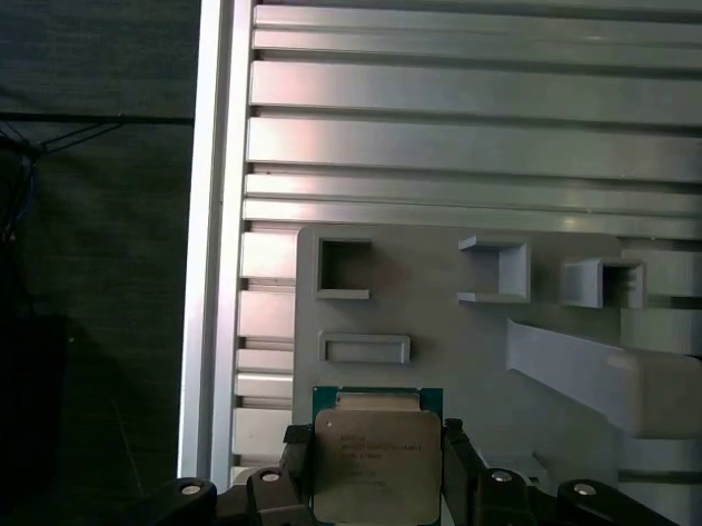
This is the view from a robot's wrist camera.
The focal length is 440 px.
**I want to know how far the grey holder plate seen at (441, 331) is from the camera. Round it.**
29 cm

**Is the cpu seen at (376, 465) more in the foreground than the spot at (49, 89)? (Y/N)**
Y

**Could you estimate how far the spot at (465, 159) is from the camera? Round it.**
30 cm

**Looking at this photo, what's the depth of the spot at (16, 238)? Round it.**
115 cm

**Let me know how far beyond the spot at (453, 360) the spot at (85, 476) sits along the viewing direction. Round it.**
82 cm

